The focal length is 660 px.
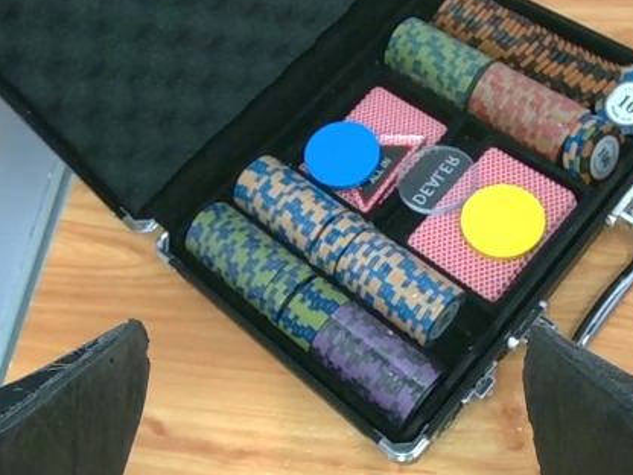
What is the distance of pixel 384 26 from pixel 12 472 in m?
0.422

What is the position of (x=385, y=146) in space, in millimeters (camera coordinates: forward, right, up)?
(443, 47, 60)

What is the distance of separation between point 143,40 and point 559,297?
0.290 metres

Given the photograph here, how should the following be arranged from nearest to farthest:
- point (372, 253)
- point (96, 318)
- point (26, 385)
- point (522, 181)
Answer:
1. point (26, 385)
2. point (372, 253)
3. point (522, 181)
4. point (96, 318)

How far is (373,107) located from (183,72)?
132 mm

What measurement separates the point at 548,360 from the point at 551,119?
11.78 inches

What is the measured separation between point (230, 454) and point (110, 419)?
0.273 metres

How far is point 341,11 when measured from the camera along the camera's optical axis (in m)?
0.471

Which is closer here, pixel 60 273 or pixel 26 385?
pixel 26 385

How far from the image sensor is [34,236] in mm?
495

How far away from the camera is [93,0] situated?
1.202 ft

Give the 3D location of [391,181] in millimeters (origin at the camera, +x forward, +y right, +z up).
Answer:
(429, 49, 36)

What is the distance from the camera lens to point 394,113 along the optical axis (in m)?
0.457

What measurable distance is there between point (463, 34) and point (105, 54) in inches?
9.27

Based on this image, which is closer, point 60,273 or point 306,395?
point 306,395

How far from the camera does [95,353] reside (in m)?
0.121

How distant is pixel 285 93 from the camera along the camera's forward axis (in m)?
0.450

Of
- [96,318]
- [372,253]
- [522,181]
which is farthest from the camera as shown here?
[96,318]

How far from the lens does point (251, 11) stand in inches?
16.90

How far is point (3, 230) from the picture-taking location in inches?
18.99

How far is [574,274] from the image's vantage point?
1.299ft

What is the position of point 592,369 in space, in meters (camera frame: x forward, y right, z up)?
(0.113, 0.049, -0.023)

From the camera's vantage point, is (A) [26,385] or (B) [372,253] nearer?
(A) [26,385]
